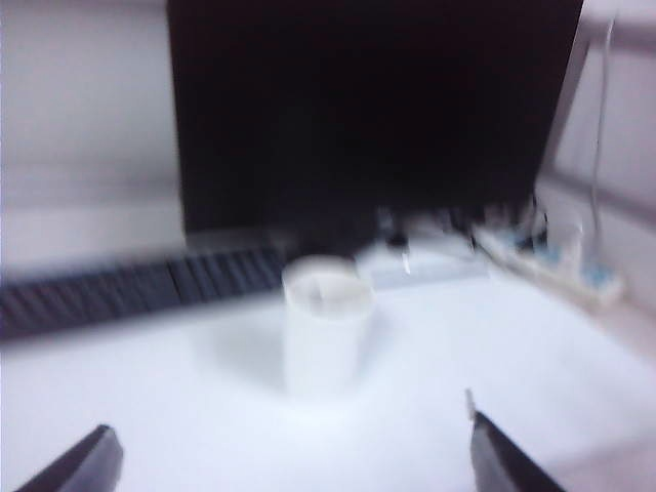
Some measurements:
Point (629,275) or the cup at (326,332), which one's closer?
the cup at (326,332)
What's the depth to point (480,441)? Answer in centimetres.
around 9.7 centimetres
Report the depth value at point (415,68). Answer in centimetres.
around 56.9 centimetres
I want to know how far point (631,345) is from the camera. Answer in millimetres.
around 676 millimetres
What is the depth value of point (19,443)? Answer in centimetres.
around 37.3 centimetres
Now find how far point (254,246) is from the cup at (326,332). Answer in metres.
around 0.288 metres
